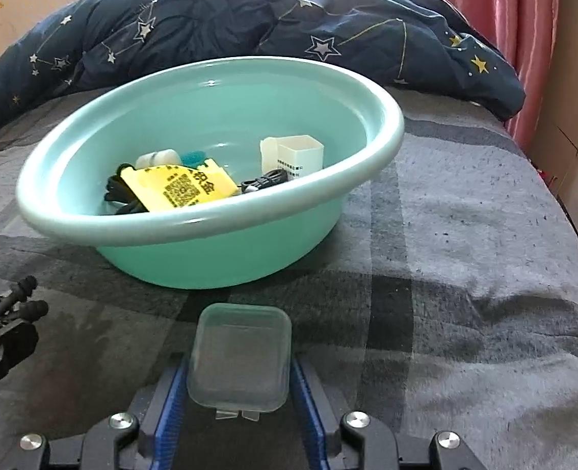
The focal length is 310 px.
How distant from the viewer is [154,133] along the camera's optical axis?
0.29 metres

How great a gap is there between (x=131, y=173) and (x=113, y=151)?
0.265 ft

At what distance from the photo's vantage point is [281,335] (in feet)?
0.39

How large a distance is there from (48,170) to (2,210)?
21.1 centimetres

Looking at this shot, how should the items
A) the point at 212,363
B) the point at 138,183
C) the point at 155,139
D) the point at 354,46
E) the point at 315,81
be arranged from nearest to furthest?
the point at 212,363
the point at 138,183
the point at 315,81
the point at 155,139
the point at 354,46

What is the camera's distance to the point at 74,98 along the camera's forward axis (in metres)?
0.57

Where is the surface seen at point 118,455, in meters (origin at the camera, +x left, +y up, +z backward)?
(0.040, -0.053, -0.054)

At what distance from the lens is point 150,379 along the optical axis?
150 millimetres

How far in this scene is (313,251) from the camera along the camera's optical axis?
0.713ft

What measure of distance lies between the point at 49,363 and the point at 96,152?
0.613ft

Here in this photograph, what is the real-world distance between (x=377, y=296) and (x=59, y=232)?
179 millimetres

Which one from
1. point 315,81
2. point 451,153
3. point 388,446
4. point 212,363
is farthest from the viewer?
point 451,153

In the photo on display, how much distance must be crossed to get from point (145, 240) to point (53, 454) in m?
0.08

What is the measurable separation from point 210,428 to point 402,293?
0.14 meters

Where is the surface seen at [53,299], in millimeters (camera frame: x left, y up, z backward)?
(176, -44, -184)

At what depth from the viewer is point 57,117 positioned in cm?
49.7

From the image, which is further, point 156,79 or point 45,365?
point 156,79

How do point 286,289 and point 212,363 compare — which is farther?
point 286,289

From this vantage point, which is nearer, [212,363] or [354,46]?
[212,363]

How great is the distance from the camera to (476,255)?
21.9 cm

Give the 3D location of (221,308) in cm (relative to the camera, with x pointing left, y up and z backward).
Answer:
(2.8, -3.1, -12.8)

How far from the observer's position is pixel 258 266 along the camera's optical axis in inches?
6.96

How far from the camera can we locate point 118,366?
15.4 centimetres
